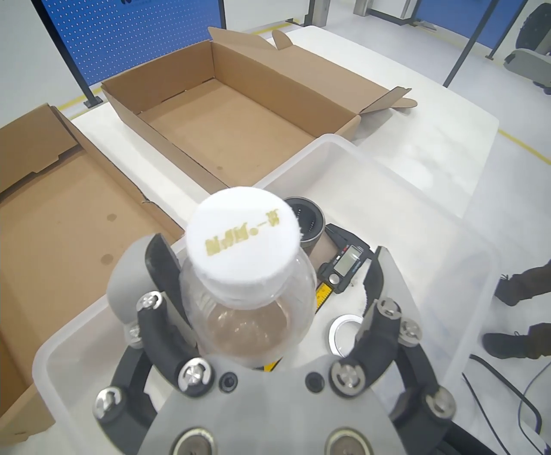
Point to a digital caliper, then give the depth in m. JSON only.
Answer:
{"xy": [345, 264], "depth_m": 0.232}

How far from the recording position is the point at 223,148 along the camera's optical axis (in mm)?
323

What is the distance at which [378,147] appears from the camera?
1.150 ft

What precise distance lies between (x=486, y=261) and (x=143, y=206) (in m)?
0.36

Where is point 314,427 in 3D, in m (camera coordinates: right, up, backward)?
(0.011, -0.048, -0.050)

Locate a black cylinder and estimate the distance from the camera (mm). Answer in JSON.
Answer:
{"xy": [307, 221], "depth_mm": 199}

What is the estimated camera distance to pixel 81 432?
0.10m

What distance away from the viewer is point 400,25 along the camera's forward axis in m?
2.85

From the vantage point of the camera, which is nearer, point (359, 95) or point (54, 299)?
point (54, 299)

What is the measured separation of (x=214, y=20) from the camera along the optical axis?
1.89 meters

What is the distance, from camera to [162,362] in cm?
6.8

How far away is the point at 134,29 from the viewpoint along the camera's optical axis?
1528mm

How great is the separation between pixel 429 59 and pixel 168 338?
3704 mm

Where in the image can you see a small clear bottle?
[245, 276]

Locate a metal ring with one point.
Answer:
[342,340]

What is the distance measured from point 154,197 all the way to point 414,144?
443 millimetres

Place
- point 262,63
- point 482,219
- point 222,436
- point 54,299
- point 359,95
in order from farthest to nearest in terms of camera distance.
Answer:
point 482,219 > point 359,95 > point 262,63 > point 54,299 > point 222,436

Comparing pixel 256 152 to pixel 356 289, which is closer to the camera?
pixel 356 289

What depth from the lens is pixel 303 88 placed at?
307mm

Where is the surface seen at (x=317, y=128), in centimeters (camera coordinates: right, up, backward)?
(7.5, 17.8, -33.4)

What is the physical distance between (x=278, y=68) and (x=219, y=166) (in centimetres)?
20.0
